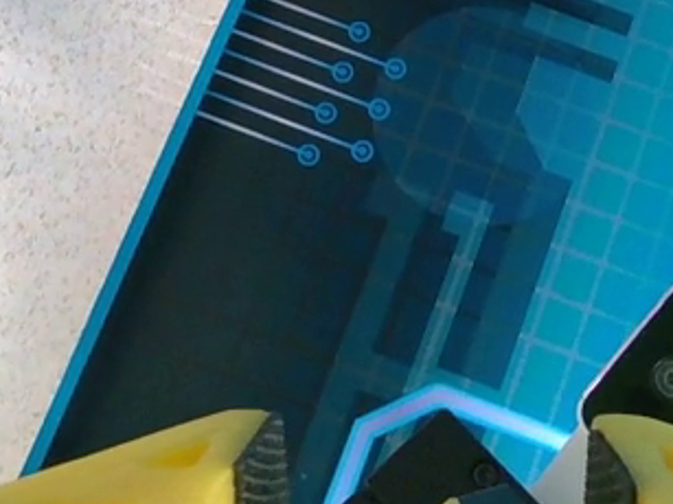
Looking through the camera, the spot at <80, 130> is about 19 in away.
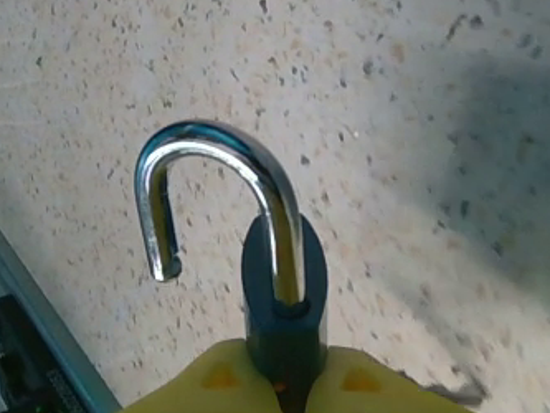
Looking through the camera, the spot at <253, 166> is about 3 in away.
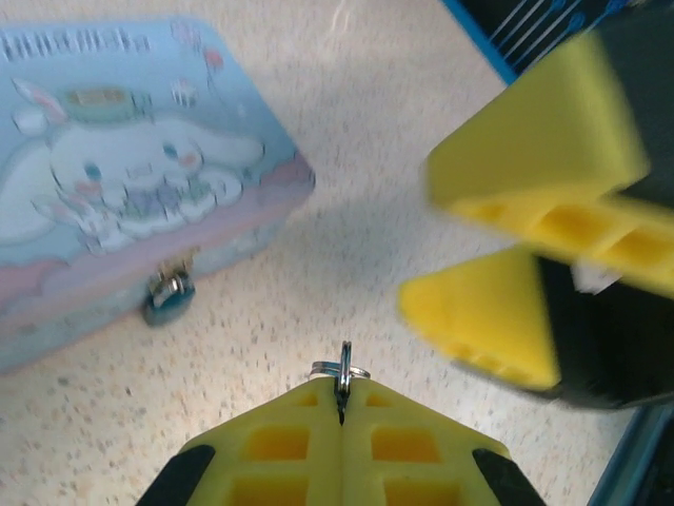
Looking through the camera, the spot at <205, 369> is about 9 in away.
